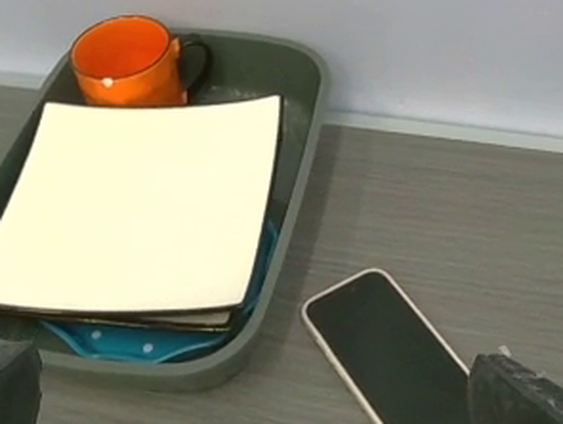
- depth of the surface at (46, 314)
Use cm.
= 51.2
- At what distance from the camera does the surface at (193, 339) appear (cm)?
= 53.3
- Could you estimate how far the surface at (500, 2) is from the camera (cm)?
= 61.3
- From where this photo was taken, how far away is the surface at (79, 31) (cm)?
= 74.9
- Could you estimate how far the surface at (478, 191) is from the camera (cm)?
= 63.3
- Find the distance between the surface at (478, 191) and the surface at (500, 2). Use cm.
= 15.1
